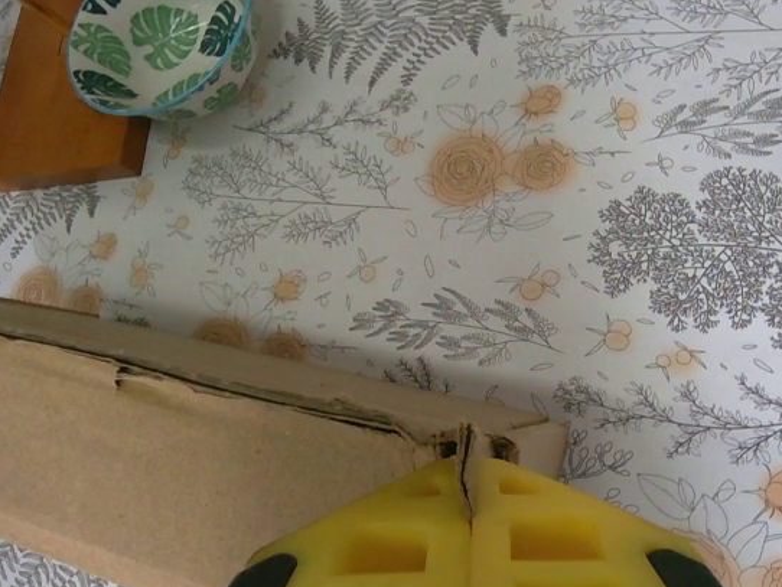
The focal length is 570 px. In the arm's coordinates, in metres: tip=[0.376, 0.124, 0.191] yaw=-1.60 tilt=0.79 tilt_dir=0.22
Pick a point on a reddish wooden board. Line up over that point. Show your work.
Reddish wooden board: pixel (52, 139)
Where the gripper would land: (560, 470)
Offset right in the image ≈ -0.316 m
Offset up in the image ≈ 0.211 m
Image right, in the arm's axes = (cos(yaw), sin(yaw)) = (cos(-1.60), sin(-1.60)) = (-0.029, -1.000)
Image up, in the arm's axes = (-sin(yaw), cos(yaw)) = (1.000, -0.029)
Move = offset right × image right + offset up × image up = -0.316 × (-0.029, -1.000) + 0.211 × (1.000, -0.029) = (0.220, 0.310) m
Target = tip + move = (0.376, 0.124) + (0.220, 0.310) = (0.596, 0.434) m
Length of the move = √(0.220² + 0.310²) = 0.380 m
Lined up already (within 0.02 m)? 0.380 ≥ 0.02, so no
